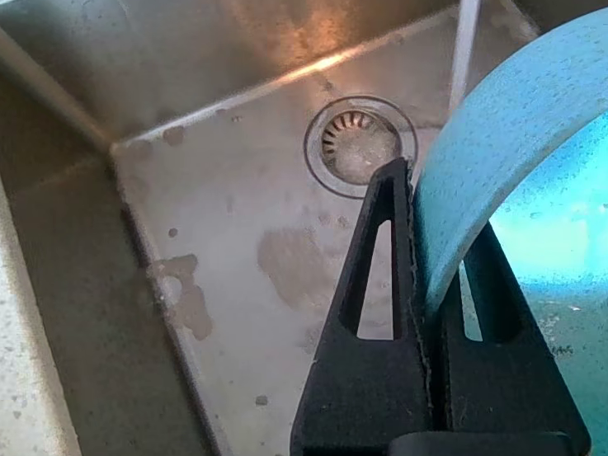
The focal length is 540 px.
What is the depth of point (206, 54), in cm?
48.9
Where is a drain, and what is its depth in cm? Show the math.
Position in the image: (361, 130)
Endpoints: (312, 173), (401, 111)
Size in the image = √((401 - 312)² + (173 - 111)²) = 108 px
Real size ≈ 11.6 cm
Depth = focal length · real size / size in the image = 540 · 11.6 / 108 = 58.0 cm
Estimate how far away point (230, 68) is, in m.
0.522
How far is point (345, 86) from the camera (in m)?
0.578
